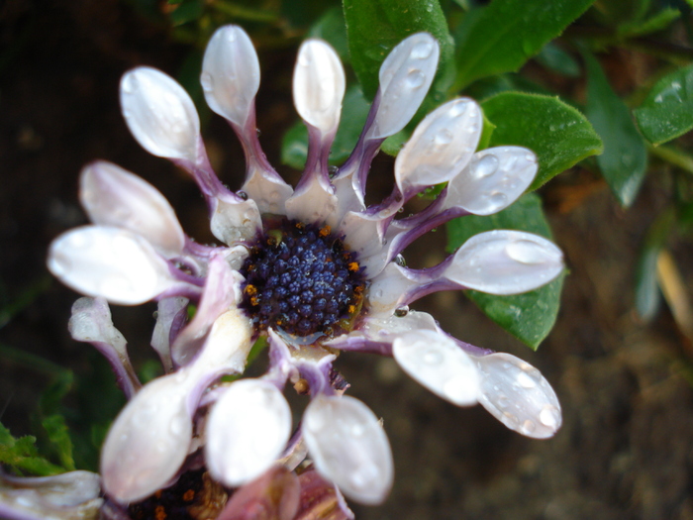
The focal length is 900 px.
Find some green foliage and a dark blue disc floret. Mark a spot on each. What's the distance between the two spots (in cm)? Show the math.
Green foliage: pixel (616, 136), depth ≈ 12.2 cm
Dark blue disc floret: pixel (302, 280), depth ≈ 9.9 cm
Gap across the image ≈ 4.5 cm
Depth gap = 12.2 - 9.9 = 2.3 cm
Straight-line distance = sqrt(gap across the image^2 + depth gap^2) = sqrt(4.5^2 + 2.3^2) = 5.1 cm
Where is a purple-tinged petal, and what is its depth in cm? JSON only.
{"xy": [113, 265], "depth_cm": 8.0}
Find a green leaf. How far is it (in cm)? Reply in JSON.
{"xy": [517, 306], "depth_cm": 10.5}
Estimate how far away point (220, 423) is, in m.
0.08
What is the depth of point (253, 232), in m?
0.10
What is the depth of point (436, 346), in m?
0.09
